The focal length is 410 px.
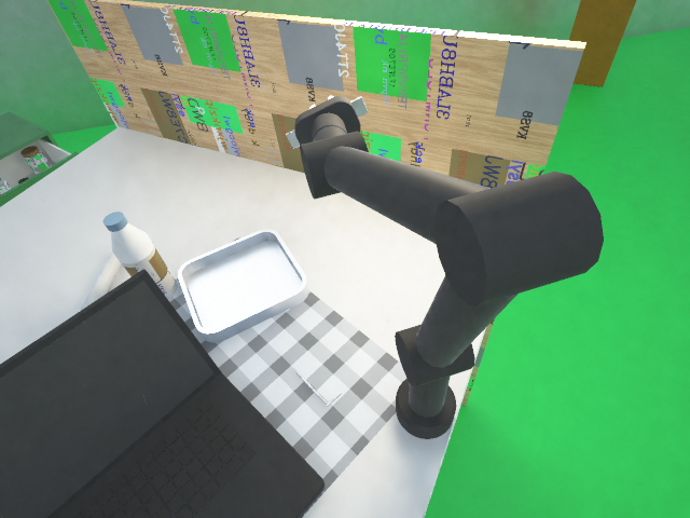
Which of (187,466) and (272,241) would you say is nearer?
(187,466)

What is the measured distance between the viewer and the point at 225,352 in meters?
0.65

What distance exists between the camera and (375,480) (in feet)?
1.68

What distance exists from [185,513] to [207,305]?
0.31 meters

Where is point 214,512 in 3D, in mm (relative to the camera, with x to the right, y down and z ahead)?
(-156, 301, 494)

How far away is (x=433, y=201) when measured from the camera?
25.9 cm

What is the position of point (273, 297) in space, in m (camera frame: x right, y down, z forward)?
(-0.123, 0.066, 0.711)

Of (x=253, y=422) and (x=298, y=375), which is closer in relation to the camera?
(x=253, y=422)

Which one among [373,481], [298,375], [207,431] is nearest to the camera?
[373,481]

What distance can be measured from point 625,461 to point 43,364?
1.51 m

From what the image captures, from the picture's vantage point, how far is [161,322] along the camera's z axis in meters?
0.52

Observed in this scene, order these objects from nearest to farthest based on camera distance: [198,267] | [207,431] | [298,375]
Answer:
[207,431]
[298,375]
[198,267]

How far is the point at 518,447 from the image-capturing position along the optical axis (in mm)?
1303

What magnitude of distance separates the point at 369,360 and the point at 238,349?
20.7 centimetres

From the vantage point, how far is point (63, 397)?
0.47 meters

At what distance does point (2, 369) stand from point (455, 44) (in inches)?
26.99

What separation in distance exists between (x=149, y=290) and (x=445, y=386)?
368mm

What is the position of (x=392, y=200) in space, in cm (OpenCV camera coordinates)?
(3.5, -4.3, 30.0)

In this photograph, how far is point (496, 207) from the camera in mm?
205

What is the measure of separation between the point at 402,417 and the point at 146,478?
33.4 cm

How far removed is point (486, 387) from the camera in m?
1.44

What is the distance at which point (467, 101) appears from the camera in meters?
0.65

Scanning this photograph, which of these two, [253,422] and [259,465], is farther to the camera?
[253,422]
